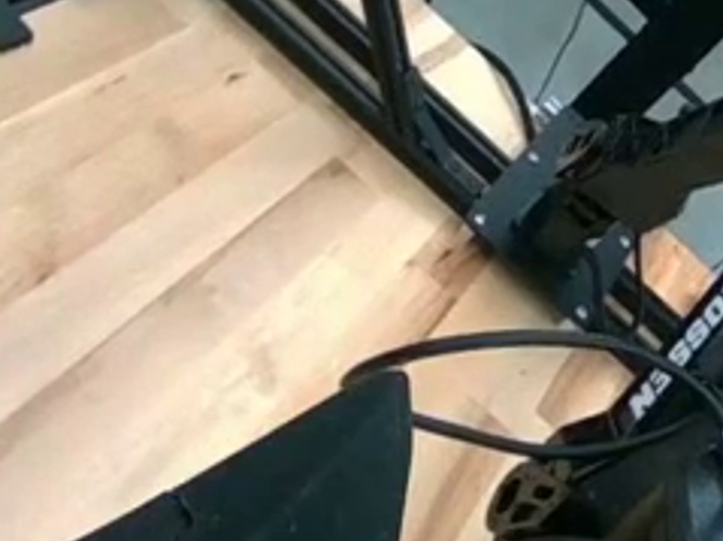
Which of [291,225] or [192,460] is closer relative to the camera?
[192,460]

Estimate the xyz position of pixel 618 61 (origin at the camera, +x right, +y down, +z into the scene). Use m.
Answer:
(0.298, -0.244, 1.104)

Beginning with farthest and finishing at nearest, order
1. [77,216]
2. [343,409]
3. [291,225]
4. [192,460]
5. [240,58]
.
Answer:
[240,58] → [291,225] → [77,216] → [192,460] → [343,409]

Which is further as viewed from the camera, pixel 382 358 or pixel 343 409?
pixel 382 358

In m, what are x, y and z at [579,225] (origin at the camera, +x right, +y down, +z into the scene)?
(0.164, -0.034, 0.722)

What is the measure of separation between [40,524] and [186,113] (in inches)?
11.64

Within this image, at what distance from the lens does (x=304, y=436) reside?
0.089 meters

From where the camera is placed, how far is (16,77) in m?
0.660

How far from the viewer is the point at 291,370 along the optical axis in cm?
63.1

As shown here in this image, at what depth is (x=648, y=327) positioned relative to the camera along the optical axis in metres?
0.790

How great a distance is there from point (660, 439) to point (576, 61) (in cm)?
223.7

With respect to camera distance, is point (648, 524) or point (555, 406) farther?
point (555, 406)

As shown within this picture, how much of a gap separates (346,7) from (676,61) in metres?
0.445

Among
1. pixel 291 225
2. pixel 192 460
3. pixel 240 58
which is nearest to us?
pixel 192 460

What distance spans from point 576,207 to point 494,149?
11.3 cm

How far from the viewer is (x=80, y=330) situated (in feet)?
1.920

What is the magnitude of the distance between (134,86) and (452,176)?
234 mm

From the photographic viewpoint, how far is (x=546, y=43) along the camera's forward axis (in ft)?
8.145

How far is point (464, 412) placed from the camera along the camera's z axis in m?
0.669

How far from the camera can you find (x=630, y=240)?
0.816 metres

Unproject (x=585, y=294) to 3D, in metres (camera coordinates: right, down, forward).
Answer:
(0.175, 0.019, 0.753)

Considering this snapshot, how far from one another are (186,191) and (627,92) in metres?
0.634

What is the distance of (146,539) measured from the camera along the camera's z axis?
72mm
